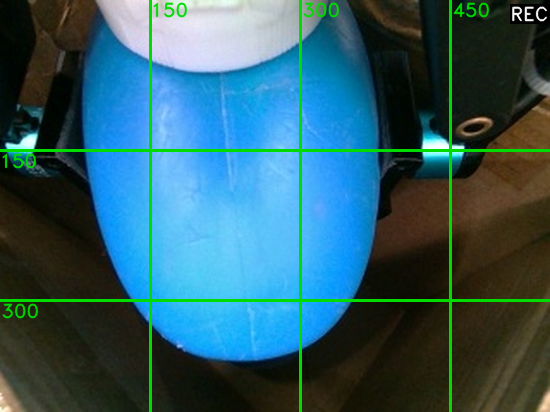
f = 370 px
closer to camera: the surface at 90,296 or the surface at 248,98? The surface at 248,98
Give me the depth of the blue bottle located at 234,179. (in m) 0.066m
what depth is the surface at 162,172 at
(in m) 0.067m
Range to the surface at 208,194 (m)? 0.067m
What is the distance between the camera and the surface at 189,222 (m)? 0.068m
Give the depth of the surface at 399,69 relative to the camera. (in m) 0.079m
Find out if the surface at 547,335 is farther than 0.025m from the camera Yep
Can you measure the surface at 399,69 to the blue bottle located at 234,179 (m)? 0.044m
